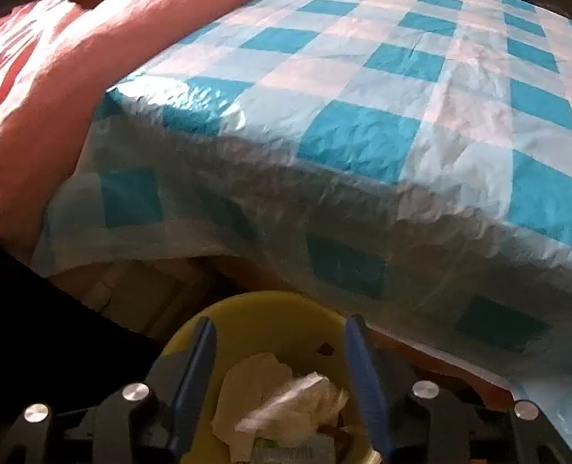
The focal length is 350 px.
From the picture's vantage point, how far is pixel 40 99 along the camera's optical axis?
23.3 centimetres

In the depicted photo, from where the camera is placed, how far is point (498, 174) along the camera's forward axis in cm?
15.2

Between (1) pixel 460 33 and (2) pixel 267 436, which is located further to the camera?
(2) pixel 267 436

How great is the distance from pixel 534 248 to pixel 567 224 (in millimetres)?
25

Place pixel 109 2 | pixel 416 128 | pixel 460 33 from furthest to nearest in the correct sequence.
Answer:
1. pixel 109 2
2. pixel 460 33
3. pixel 416 128

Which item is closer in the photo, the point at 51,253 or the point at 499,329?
the point at 499,329

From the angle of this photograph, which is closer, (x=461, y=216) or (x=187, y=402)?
(x=187, y=402)

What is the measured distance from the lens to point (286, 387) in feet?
1.40

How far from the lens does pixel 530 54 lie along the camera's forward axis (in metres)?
0.24

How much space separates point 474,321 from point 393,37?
0.794 feet

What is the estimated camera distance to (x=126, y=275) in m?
0.40

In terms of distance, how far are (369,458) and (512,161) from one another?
0.24 metres

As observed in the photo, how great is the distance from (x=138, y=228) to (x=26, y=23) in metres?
0.92

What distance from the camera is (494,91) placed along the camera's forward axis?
203 millimetres

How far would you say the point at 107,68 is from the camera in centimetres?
26.7

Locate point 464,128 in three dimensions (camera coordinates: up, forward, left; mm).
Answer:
(61, 177, -104)

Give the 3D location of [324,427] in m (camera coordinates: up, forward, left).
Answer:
(-0.269, 0.422, -0.054)

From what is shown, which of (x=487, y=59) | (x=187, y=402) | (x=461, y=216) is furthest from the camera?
(x=487, y=59)

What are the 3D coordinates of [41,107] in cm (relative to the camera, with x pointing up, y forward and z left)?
(11.1, 23.4, 21.3)

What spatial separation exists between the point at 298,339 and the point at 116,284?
23.2 cm

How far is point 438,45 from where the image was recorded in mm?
252

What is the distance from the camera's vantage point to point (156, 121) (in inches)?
9.31

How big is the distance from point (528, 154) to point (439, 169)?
66 millimetres
